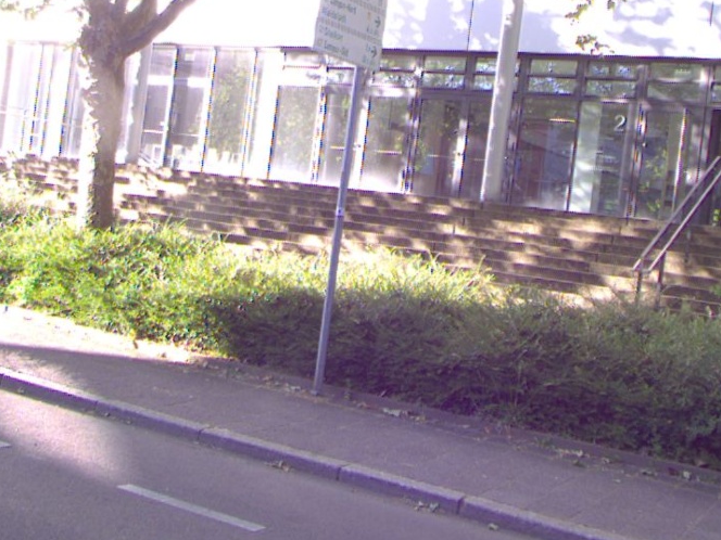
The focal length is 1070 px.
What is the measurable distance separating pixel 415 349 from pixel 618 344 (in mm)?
1738

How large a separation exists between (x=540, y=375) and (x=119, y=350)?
4.12 metres

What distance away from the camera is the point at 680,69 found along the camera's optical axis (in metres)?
25.5

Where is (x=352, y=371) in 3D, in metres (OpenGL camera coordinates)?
(-0.07, -0.86, -9.45)

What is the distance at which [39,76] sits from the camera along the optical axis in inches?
1163

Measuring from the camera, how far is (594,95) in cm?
2248

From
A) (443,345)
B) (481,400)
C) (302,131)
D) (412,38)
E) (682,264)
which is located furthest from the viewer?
(302,131)

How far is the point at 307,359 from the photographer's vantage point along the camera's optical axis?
31.6 feet

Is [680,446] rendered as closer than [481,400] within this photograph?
Yes

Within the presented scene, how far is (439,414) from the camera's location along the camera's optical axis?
8.93 meters

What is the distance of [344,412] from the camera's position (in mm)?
8782

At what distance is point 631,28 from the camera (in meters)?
21.2

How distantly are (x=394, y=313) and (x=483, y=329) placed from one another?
93 centimetres

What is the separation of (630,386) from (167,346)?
4449mm

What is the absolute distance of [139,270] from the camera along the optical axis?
446 inches

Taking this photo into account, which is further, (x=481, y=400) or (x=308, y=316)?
(x=308, y=316)

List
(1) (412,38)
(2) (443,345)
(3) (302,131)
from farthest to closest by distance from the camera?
(3) (302,131), (1) (412,38), (2) (443,345)

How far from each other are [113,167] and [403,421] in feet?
16.0

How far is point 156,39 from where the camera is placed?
11834mm

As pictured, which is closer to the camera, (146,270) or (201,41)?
(146,270)

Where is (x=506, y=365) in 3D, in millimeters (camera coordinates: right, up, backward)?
(1179, -747, -8797)

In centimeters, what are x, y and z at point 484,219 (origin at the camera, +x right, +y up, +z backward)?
(207, 83, -1795)

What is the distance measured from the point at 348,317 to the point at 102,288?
108 inches
